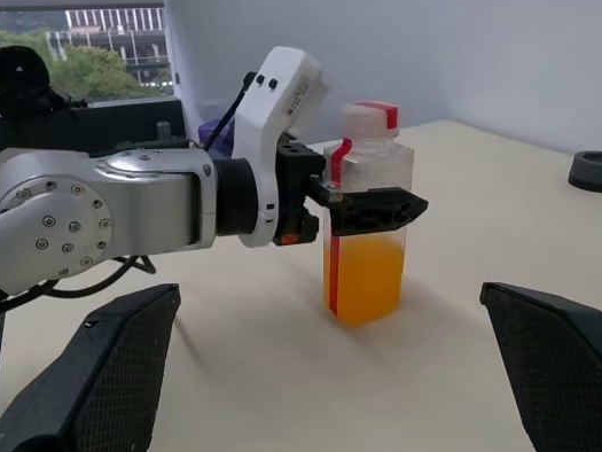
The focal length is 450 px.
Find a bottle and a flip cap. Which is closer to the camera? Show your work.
Bottle: at (364, 265), depth ≈ 32.3 cm
Flip cap: at (368, 119), depth ≈ 27.6 cm
Compare the depths: 27.6 < 32.3
Closer: flip cap
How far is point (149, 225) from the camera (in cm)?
24.4
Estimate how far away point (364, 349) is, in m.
0.322
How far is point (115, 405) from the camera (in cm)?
6.8
